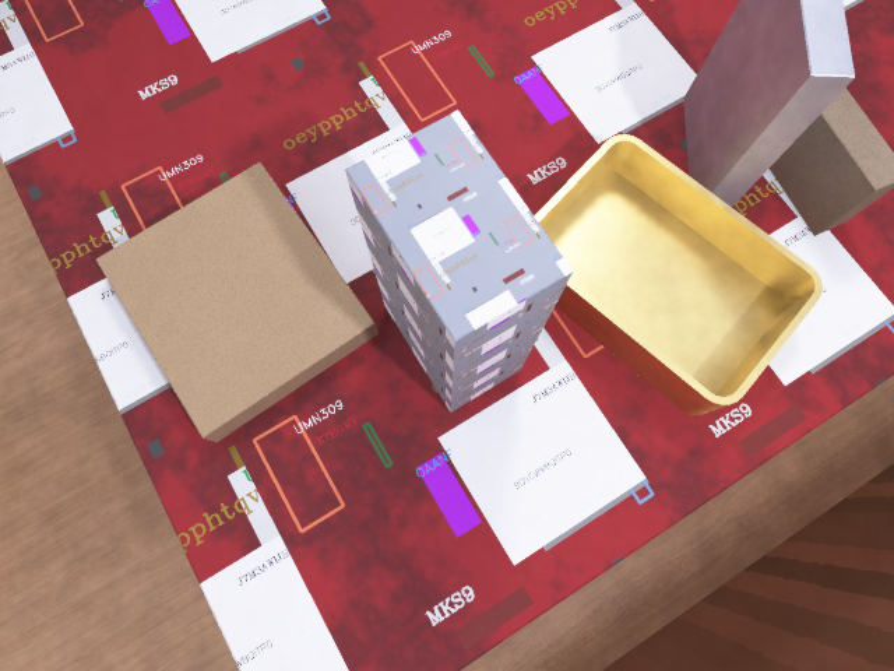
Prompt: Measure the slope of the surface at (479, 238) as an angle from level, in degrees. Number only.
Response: 0

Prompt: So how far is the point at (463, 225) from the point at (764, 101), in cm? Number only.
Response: 26.8

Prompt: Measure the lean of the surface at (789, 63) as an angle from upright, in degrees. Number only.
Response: 0

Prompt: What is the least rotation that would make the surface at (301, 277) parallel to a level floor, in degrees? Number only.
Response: 0

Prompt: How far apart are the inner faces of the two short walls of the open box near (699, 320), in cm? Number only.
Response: 19.7

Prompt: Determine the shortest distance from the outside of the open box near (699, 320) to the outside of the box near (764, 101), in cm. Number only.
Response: 0.7

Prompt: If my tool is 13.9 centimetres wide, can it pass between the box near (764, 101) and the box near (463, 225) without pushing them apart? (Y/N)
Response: Y.

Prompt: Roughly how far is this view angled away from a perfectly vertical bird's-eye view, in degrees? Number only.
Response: 16

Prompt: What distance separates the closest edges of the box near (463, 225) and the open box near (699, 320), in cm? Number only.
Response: 4.6

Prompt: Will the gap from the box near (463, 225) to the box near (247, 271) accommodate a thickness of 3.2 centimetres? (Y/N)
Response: N.

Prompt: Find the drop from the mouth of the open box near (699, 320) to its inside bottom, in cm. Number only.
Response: 4.7

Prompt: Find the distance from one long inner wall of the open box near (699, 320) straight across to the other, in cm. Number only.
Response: 13.0

